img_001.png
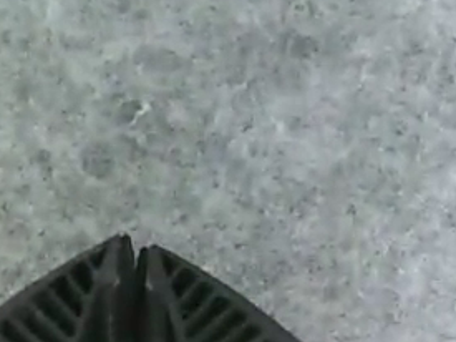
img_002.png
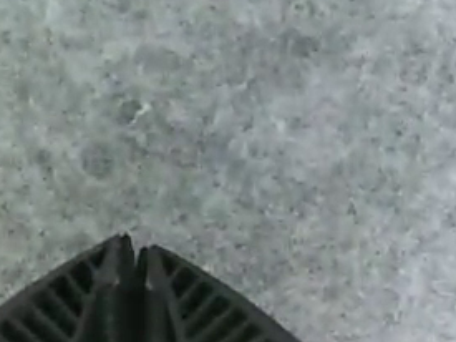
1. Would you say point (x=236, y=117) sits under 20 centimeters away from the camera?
Yes.
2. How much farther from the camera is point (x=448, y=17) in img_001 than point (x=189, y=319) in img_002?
4.4 centimeters.
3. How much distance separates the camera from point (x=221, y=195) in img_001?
14.3 centimeters.
